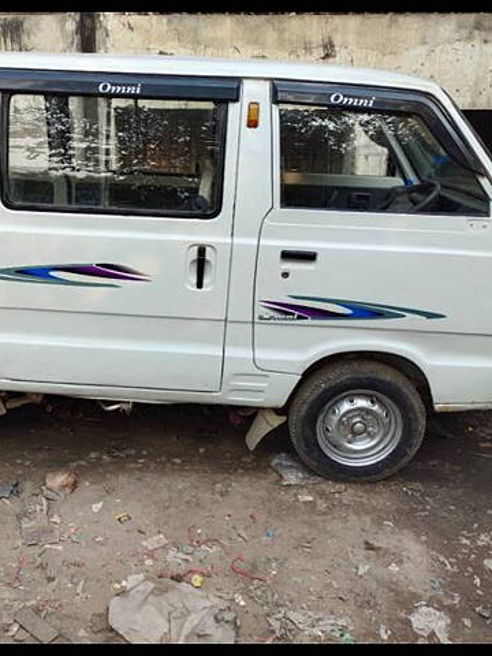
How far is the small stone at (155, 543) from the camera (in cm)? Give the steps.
Opposite edges: (143, 546), (167, 538)
True span ~ 12.4 cm
Span in the image = sqrt((167 - 143)**2 + (546 - 538)**2) = 25 px
Focal length ~ 630 px
Depth = focal length * true span / span in the image = 630 * 12.4 / 25 = 312.5 cm
